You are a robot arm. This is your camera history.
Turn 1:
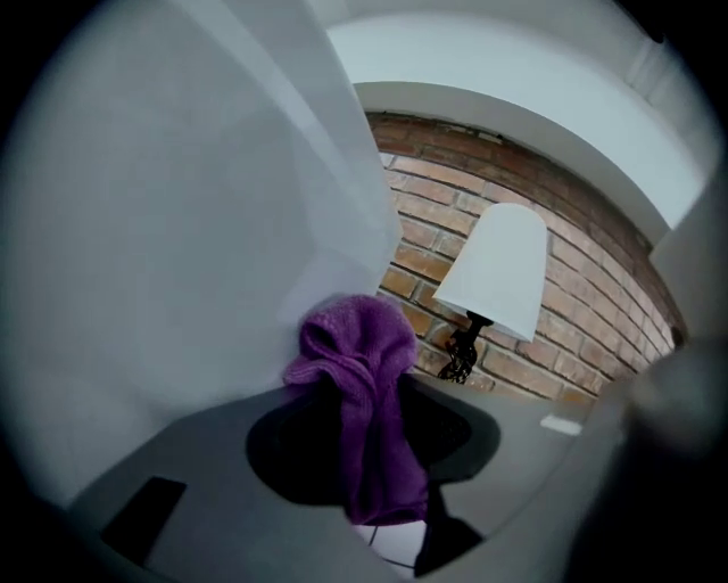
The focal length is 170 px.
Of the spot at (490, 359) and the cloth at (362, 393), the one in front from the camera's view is the cloth at (362, 393).
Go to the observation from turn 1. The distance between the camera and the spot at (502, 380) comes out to 11.3 inches.
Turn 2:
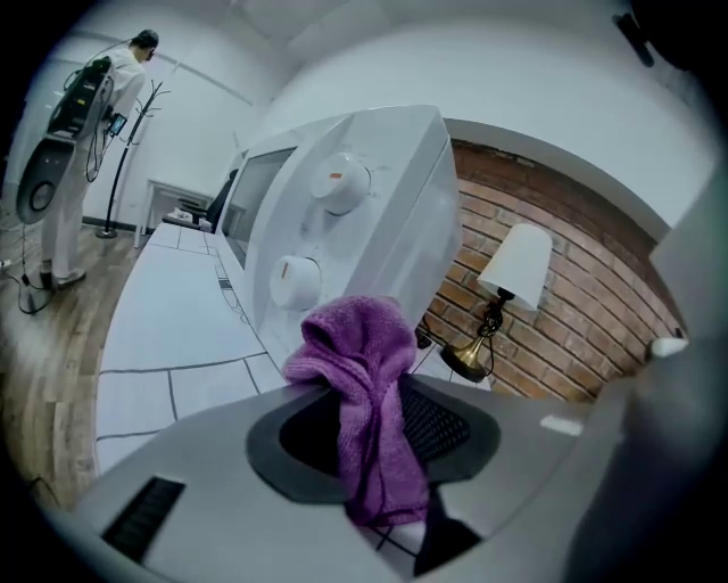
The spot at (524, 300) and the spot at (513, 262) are 3.4 inches apart.
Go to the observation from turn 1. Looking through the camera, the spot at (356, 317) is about 3.7 inches away.
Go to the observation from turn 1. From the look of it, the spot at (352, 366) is 3.3 inches from the camera.
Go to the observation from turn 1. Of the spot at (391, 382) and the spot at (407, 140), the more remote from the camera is the spot at (407, 140).
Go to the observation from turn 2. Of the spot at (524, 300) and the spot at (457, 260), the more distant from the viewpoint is the spot at (457, 260).
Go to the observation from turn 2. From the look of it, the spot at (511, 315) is 16.2 inches from the camera.
